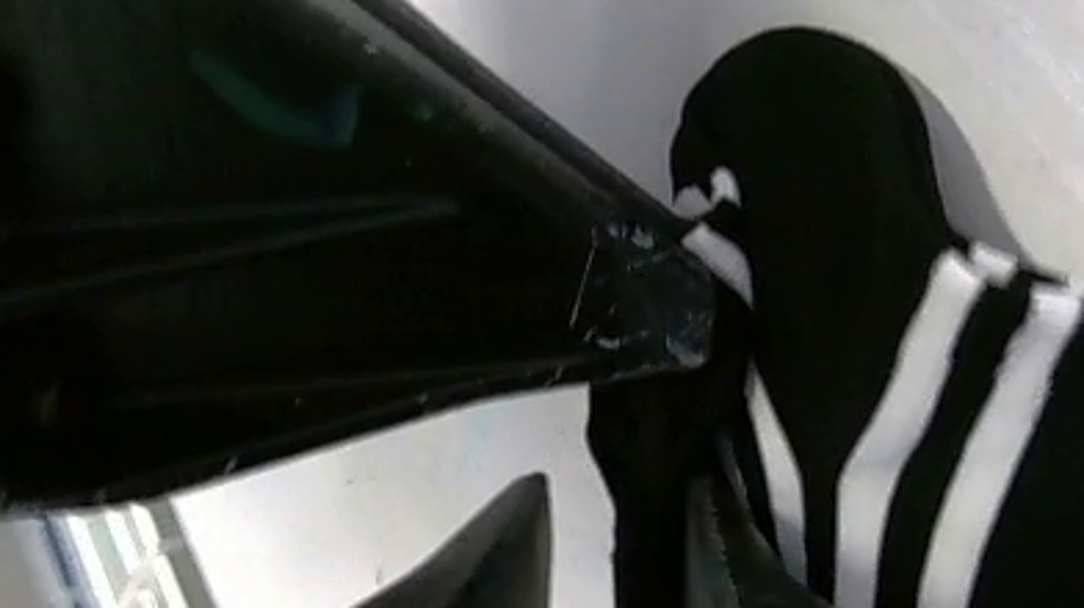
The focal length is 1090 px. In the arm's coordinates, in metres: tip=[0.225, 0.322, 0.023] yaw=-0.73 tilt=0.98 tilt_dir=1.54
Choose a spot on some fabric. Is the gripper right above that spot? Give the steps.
Fabric: at (1041, 479)
Going straight down, the gripper lands at: (628, 501)
Error right in the picture ≈ 0.055 m
Error up in the picture ≈ 0.013 m
Picture right, in the arm's axes = (cos(yaw), sin(yaw)) = (cos(-0.73), sin(-0.73)) = (0.745, -0.667)
Picture up, in the arm's axes = (-sin(yaw), cos(yaw)) = (0.667, 0.745)
Move = error right × picture right + error up × picture up = 0.055 × (0.745, -0.667) + 0.013 × (0.667, 0.745) = (0.050, -0.027) m
Goal = tip + move = (0.225, 0.322) + (0.050, -0.027) = (0.275, 0.295) m
Distance to move = √(0.050² + (-0.027)²) = 0.057 m
Lined up (within 0.02 m)? 0.057 ≥ 0.02, so no
